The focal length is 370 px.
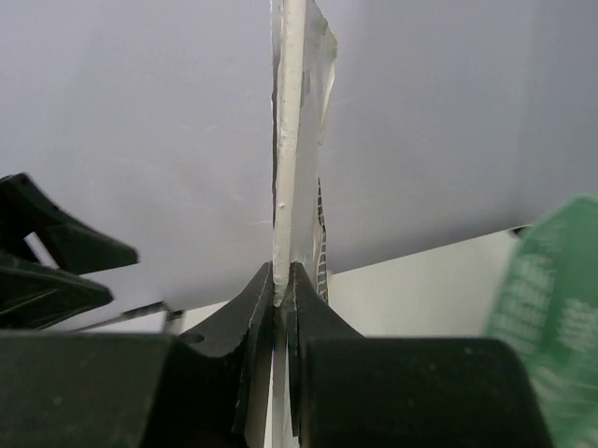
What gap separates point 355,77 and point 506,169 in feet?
1.086

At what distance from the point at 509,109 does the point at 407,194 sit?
0.207 m

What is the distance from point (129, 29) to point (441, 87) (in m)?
0.443

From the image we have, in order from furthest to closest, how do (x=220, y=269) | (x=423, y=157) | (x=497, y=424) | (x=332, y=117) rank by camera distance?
(x=220, y=269) → (x=423, y=157) → (x=332, y=117) → (x=497, y=424)

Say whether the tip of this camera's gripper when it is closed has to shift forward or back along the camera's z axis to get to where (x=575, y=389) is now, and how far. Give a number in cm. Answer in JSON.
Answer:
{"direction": "forward", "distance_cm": 19.0}

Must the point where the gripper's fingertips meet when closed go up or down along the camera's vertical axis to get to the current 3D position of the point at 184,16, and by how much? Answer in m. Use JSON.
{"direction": "up", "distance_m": 0.289}

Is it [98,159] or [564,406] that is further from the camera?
[98,159]

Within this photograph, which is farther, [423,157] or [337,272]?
[337,272]

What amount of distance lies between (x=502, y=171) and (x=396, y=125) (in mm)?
227

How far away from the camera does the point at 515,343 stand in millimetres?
427

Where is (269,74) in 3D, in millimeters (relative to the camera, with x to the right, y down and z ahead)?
(-42, -220, 517)

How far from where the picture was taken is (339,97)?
1.788ft

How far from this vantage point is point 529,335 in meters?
0.439

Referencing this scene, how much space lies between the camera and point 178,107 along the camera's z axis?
0.533m

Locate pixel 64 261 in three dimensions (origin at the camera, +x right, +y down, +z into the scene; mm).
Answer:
(-213, 29, 329)

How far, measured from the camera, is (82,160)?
0.570m

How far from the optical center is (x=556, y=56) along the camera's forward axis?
1.636 feet

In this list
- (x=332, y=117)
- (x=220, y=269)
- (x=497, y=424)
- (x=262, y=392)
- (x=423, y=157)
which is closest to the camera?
(x=497, y=424)

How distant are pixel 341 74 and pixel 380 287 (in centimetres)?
37.2

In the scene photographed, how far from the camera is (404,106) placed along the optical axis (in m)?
0.562

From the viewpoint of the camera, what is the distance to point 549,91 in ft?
1.738

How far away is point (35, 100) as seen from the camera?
20.05 inches

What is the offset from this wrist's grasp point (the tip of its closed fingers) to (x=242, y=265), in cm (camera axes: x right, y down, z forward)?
(-10.7, 5.5, 58.3)

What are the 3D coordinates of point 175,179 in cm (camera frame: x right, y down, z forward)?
(-20.5, -8.3, 60.5)

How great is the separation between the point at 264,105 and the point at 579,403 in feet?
1.749

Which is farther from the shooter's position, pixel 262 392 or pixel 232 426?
pixel 262 392

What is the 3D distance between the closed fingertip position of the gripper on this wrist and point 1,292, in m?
0.233
